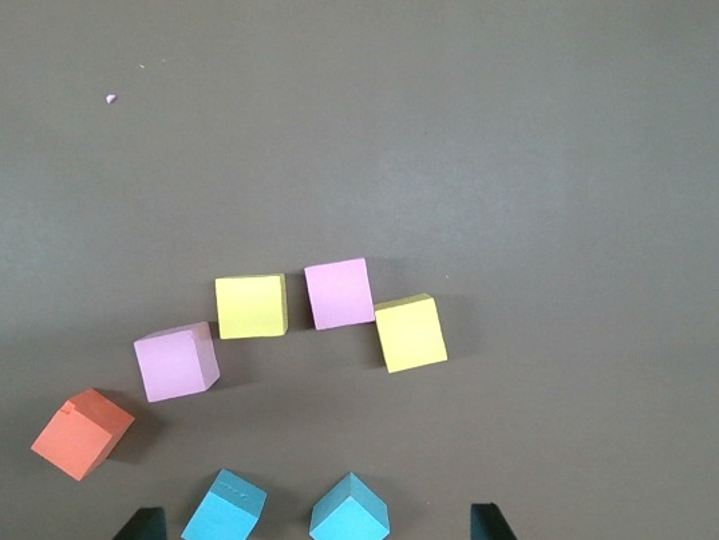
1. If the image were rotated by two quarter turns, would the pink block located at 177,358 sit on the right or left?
right
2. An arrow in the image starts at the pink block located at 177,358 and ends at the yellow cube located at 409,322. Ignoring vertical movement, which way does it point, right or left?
right
